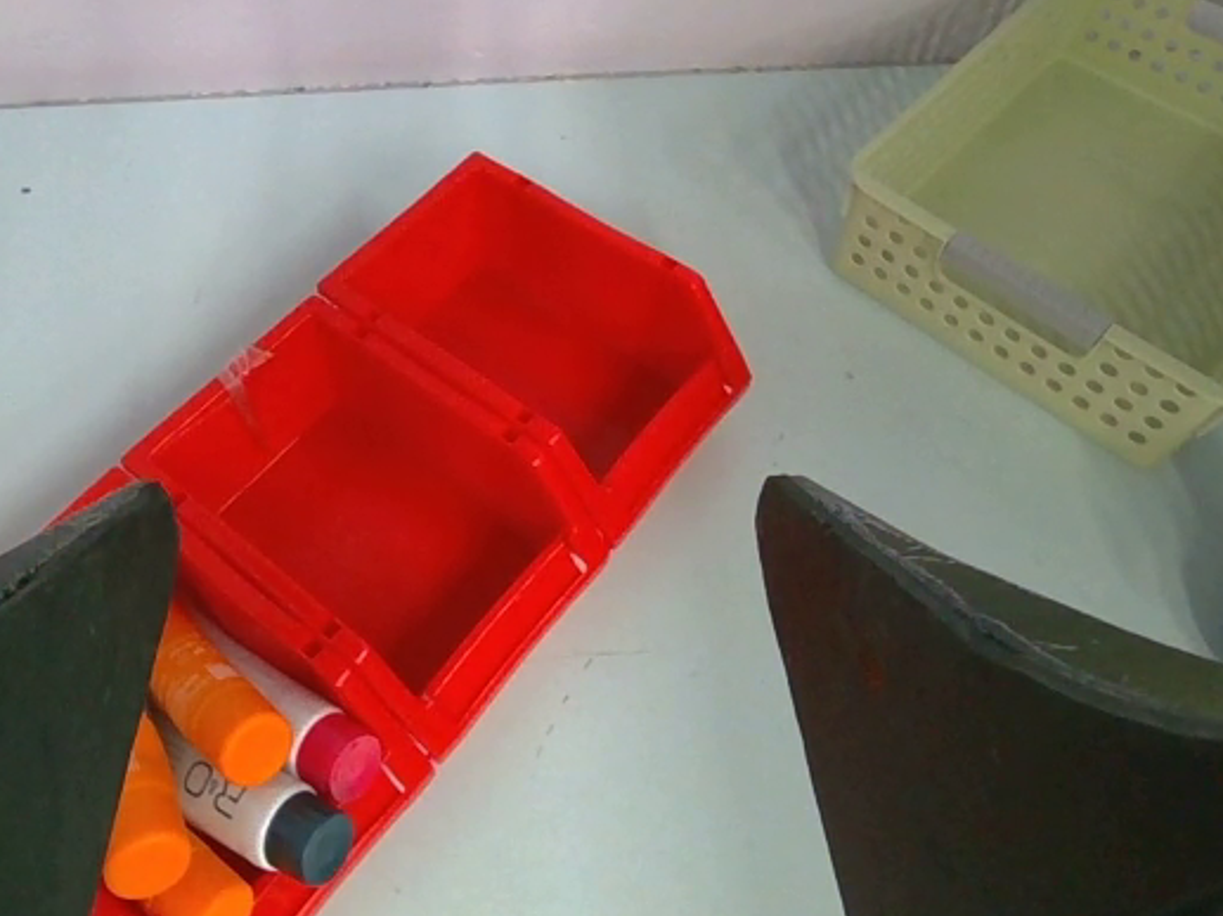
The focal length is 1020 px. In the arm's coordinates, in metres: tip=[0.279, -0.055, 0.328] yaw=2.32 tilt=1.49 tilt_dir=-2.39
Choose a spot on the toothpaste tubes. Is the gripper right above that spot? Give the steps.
Toothpaste tubes: at (223, 715)
Where the gripper would land: (499, 888)
Gap right in the picture ≈ -0.096 m
Gap up in the picture ≈ 0.042 m
Picture right, in the arm's axes = (cos(yaw), sin(yaw)) = (cos(2.32), sin(2.32)) = (-0.681, 0.732)
Picture up, in the arm's axes = (-sin(yaw), cos(yaw)) = (-0.732, -0.681)
Move = gap right · picture right + gap up · picture up = -0.096 · (-0.681, 0.732) + 0.042 · (-0.732, -0.681) = (0.035, -0.099) m
Goal = tip + move = (0.279, -0.055) + (0.035, -0.099) = (0.314, -0.154) m
Length of the move = √(0.035² + (-0.099)²) = 0.105 m
Lined up (within 0.02 m)? 0.105 ≥ 0.02, so no
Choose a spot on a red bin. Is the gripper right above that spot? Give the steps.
Red bin: at (481, 313)
Where the gripper would land: (499, 888)
Gap right in the picture ≈ -0.006 m
Gap up in the picture ≈ 0.291 m
Picture right, in the arm's axes = (cos(yaw), sin(yaw)) = (cos(2.32), sin(2.32)) = (-0.681, 0.732)
Picture up, in the arm's axes = (-sin(yaw), cos(yaw)) = (-0.732, -0.681)
Move = gap right · picture right + gap up · picture up = -0.006 · (-0.681, 0.732) + 0.291 · (-0.732, -0.681) = (-0.209, -0.203) m
Goal = tip + move = (0.279, -0.055) + (-0.209, -0.203) = (0.070, -0.258) m
Length of the move = √((-0.209)² + (-0.203)²) = 0.291 m
Lined up (within 0.02 m)? 0.291 ≥ 0.02, so no
